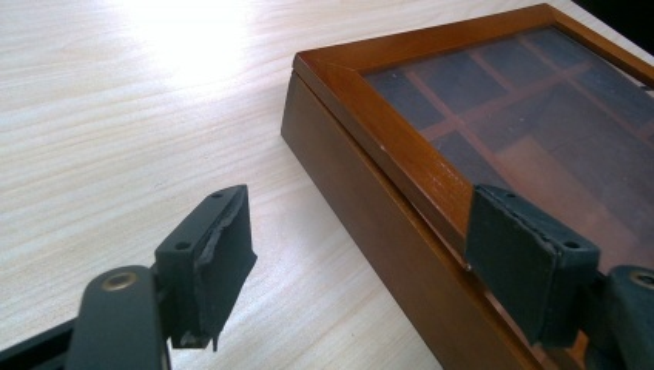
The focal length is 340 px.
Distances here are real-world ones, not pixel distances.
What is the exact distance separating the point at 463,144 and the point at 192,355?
0.163 metres

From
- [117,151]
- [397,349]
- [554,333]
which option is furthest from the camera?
[117,151]

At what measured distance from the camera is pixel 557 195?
17.4 cm

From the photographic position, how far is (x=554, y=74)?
24.3 cm

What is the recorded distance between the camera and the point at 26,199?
159 millimetres

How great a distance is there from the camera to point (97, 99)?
0.198 m

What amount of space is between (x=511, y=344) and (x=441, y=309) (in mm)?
43

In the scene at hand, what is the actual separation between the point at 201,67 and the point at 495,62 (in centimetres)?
20.4

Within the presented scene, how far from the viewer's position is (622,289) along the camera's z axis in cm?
5.6

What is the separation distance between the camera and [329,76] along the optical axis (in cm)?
17.1

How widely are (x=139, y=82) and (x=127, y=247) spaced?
113 millimetres

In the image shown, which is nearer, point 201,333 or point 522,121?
point 201,333

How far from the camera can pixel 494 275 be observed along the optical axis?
0.267 feet

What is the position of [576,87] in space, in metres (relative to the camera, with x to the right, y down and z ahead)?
(0.181, -0.071, 0.241)

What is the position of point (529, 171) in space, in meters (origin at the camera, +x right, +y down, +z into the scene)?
(0.108, -0.007, 0.178)

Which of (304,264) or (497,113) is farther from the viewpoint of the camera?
(497,113)

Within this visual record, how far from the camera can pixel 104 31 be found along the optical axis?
230 millimetres

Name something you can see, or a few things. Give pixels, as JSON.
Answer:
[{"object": "glass lid", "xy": [540, 99]}]
